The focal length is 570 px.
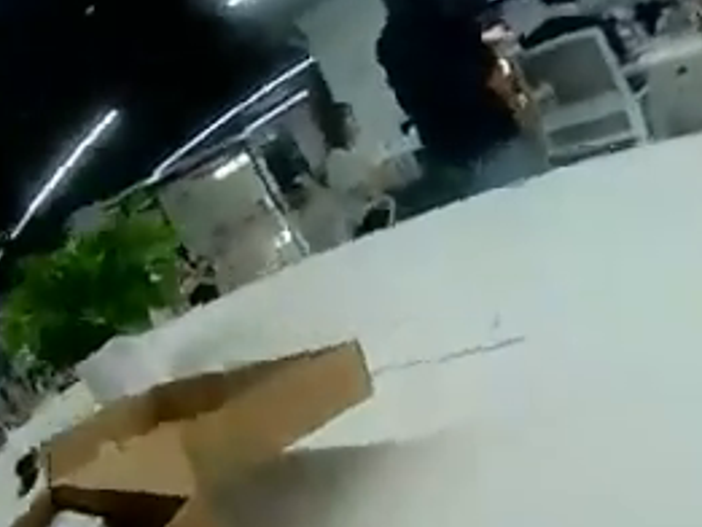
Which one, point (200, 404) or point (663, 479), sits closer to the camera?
point (663, 479)

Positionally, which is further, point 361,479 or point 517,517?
point 361,479

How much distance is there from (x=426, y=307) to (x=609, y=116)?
203.4cm

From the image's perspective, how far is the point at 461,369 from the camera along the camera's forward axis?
470 millimetres

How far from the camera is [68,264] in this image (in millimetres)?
839

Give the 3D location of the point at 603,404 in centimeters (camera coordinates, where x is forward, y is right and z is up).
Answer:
(32.8, 16.1, -8.6)

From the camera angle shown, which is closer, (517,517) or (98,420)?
(517,517)

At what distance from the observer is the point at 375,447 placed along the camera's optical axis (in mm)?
422

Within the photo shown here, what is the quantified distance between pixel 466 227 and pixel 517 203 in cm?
10.3

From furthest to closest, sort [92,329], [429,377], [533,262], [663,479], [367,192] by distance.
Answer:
[367,192] → [92,329] → [533,262] → [429,377] → [663,479]

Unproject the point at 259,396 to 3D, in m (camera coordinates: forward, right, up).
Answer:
(0.325, -0.055, -0.076)

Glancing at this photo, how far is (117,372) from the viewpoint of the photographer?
87.5 centimetres

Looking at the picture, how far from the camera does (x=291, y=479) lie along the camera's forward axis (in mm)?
439

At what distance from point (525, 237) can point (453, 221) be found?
1.014 feet

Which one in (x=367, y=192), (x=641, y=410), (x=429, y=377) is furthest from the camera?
(x=367, y=192)

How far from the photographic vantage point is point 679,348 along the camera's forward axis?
340 millimetres

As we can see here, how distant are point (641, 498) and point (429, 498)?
13.7 cm

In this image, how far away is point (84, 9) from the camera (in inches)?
115.87

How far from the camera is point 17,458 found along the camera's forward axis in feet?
3.879

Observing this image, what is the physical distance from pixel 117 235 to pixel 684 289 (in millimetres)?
799

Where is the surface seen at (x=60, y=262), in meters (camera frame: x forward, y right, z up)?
(0.837, -0.469, 0.029)

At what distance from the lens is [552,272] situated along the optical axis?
577mm

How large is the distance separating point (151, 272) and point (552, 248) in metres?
0.602
